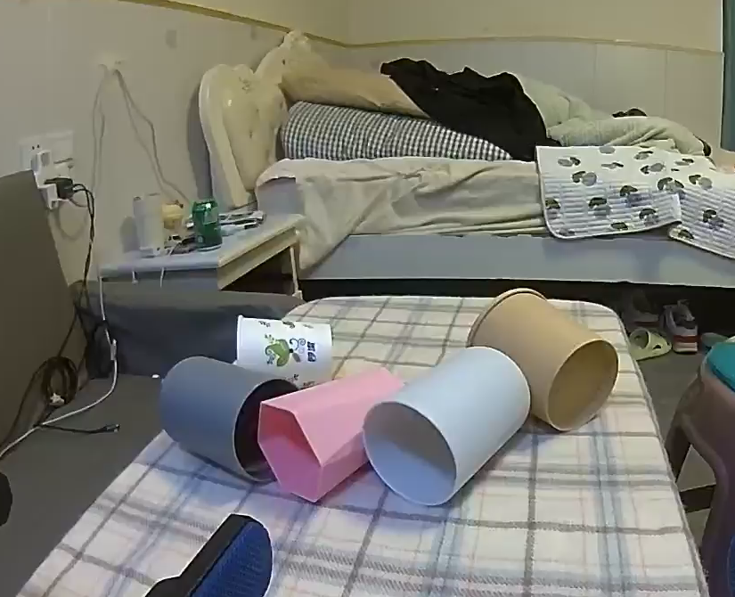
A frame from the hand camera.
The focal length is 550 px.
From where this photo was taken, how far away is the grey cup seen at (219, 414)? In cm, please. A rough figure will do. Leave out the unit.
34
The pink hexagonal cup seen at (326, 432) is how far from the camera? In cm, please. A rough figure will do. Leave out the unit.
32
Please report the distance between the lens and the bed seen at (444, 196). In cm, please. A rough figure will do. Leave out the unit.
157
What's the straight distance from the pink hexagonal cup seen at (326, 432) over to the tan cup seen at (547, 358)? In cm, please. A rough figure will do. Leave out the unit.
15
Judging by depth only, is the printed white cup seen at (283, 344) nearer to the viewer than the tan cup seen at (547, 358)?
no
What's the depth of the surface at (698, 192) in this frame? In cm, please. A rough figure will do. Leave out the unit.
132
